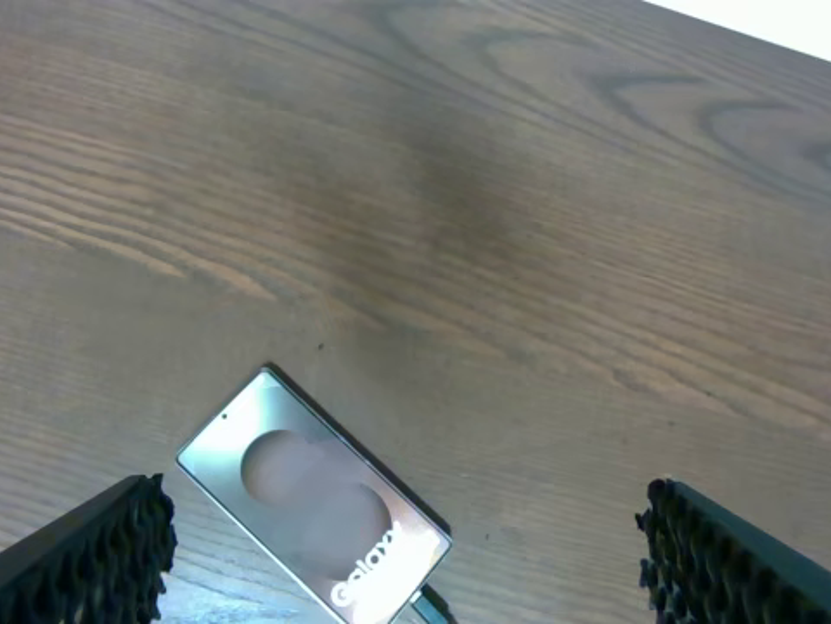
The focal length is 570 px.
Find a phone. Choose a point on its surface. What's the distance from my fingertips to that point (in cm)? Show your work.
Where the fingertips would meet: at (414, 511), depth ≈ 9.5 cm
Phone: at (329, 512), depth ≈ 34.5 cm
Forward = object depth - fingertip depth = 34.5 - 9.5 = 25.0 cm
Right of the fingertips ≈ -5.5 cm
Down from the fingertips ≈ 8.9 cm
Distance = √(forward² + right² + down²) = √(25.0² + (-5.5)² + 8.9²) = 27.1 cm
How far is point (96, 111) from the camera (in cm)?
39.1
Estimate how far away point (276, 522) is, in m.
0.34
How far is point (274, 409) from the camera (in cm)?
35.2
